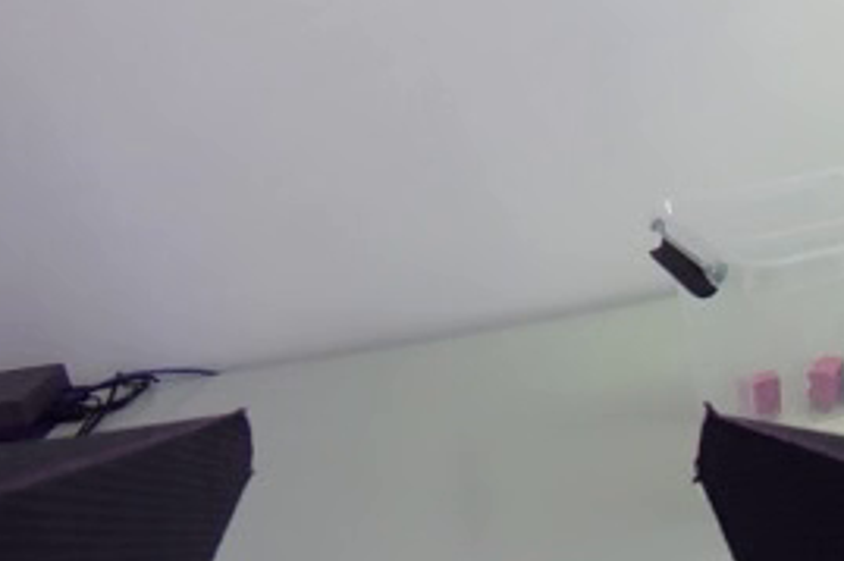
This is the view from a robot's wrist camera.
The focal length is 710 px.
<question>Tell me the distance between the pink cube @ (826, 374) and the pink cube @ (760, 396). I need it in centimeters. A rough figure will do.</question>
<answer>4 cm</answer>
